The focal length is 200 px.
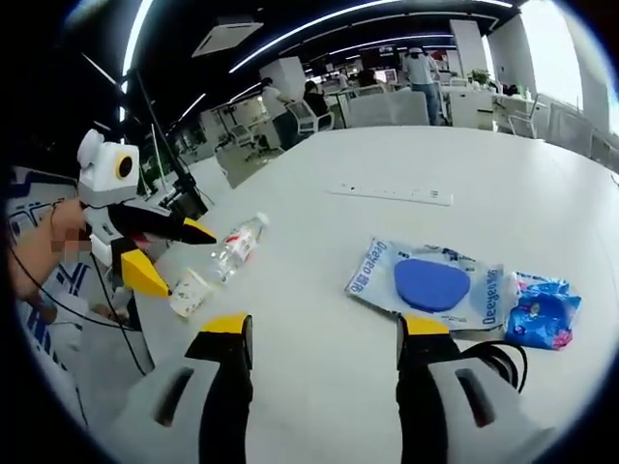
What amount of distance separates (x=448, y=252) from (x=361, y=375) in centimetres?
20.9

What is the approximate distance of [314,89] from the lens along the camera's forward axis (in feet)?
8.575

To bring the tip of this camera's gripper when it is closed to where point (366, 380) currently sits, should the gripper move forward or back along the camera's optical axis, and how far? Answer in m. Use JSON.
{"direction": "forward", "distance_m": 0.045}

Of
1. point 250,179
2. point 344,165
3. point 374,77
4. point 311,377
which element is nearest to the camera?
point 311,377

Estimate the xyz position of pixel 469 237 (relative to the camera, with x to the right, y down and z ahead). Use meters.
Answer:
(0.247, 0.020, 0.271)

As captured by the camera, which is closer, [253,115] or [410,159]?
[410,159]

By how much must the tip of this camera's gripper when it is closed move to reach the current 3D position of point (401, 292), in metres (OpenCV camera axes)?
(0.093, 0.030, 0.108)

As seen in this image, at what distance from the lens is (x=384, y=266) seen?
0.281 metres

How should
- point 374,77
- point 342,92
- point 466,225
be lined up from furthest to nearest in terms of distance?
point 342,92 → point 374,77 → point 466,225

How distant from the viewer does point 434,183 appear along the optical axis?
0.411 metres

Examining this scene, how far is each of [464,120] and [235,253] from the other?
3.067 meters

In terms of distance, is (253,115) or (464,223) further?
(253,115)

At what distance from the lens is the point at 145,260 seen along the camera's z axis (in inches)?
4.51

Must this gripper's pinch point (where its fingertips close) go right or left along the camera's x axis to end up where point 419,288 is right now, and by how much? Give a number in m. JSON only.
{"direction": "right", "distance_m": 0.116}

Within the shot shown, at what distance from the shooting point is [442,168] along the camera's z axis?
0.449 m

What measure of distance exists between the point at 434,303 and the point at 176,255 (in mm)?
655

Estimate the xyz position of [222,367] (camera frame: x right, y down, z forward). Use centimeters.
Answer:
(-3.7, 5.5, 5.8)

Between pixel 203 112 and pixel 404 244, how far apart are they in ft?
19.850

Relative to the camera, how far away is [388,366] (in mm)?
178

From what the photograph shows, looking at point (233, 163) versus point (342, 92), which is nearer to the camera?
point (342, 92)

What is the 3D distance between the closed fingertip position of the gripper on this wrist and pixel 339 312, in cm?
14.2

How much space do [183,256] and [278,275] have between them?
0.357m

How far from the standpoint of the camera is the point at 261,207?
22.13 inches

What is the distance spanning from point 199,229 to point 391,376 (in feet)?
0.907

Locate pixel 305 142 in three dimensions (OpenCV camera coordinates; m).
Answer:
(-0.075, -0.435, 1.011)

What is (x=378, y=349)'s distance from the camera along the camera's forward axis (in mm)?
199

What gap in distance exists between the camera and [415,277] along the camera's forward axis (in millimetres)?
244
